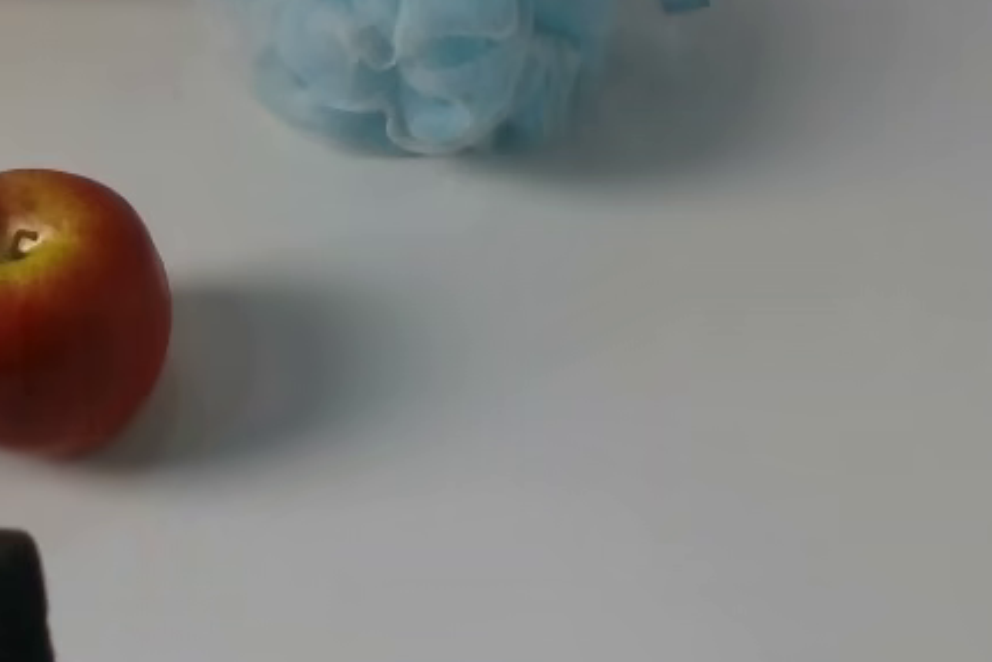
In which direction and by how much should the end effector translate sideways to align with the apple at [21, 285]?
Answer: 14.0 centimetres to the left
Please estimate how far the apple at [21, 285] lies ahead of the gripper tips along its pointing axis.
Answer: About 23.7 centimetres
